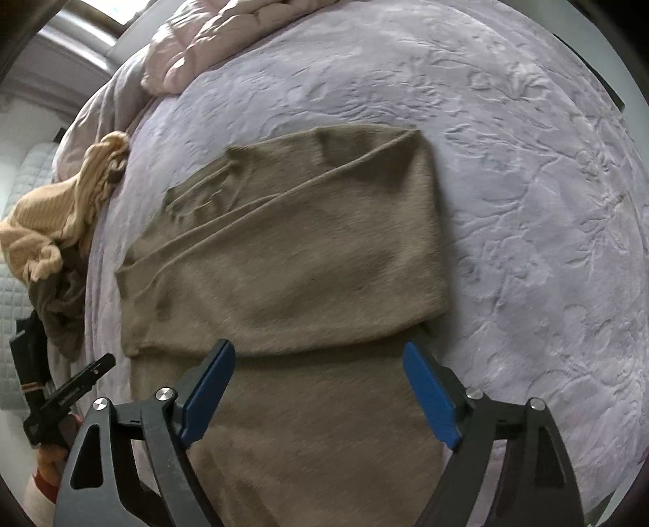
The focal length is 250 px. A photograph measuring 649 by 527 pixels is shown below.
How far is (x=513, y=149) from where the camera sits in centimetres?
13.1

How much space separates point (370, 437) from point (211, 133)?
0.383m

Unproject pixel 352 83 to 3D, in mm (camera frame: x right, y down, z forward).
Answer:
(35, -199, 199)

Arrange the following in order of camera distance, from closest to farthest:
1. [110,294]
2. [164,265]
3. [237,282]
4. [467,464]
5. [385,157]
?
[467,464]
[385,157]
[237,282]
[164,265]
[110,294]

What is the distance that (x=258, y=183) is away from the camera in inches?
9.09

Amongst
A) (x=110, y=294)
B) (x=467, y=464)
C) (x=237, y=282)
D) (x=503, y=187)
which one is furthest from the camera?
(x=110, y=294)

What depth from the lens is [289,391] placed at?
0.182m

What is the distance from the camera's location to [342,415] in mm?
160

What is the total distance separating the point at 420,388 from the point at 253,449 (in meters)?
0.179

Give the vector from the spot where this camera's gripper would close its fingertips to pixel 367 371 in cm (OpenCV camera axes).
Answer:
(3.2, 2.9, 3.1)

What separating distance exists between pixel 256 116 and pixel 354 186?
0.165 meters

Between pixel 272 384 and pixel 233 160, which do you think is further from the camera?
pixel 233 160

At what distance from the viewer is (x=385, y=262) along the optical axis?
17.0 cm

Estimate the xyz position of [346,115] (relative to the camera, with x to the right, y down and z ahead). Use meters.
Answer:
(0.026, -0.153, 0.201)

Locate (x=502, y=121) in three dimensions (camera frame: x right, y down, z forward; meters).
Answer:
(0.153, -0.130, 0.134)

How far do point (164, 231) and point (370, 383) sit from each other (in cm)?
30.7

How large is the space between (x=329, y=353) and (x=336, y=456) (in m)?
0.085

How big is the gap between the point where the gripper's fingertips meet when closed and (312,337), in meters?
0.046

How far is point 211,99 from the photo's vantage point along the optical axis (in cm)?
29.5

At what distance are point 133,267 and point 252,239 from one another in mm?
253

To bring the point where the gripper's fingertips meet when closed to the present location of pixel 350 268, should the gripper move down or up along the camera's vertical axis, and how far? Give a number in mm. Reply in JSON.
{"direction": "up", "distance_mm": 42}

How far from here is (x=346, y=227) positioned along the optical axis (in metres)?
0.189

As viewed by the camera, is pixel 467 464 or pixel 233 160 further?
pixel 233 160

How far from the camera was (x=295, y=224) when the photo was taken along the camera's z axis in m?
0.206

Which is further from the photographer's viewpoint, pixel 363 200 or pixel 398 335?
pixel 363 200

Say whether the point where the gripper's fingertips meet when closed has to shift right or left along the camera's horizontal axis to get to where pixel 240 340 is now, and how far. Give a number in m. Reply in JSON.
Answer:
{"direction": "left", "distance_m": 0.066}

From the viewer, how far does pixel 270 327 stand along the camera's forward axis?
18.8 centimetres
